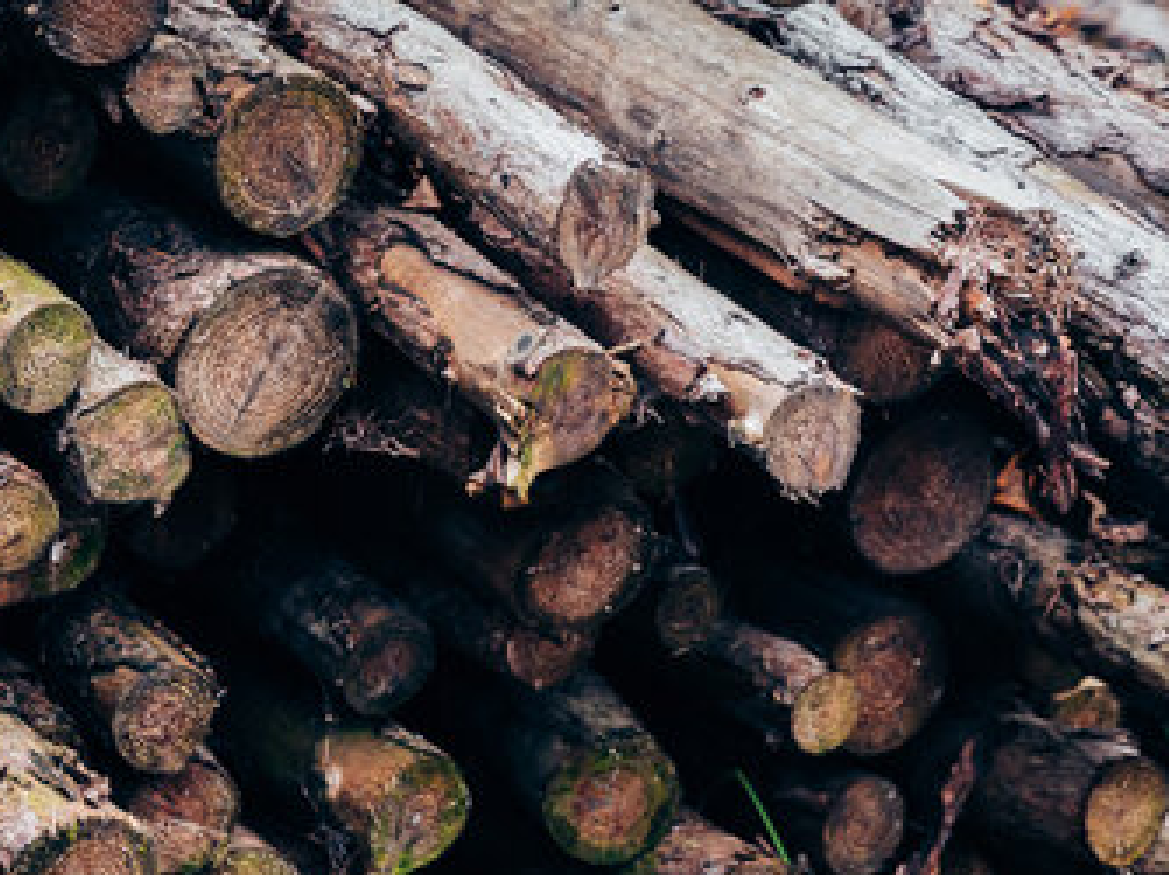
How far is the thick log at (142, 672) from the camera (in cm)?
273.4
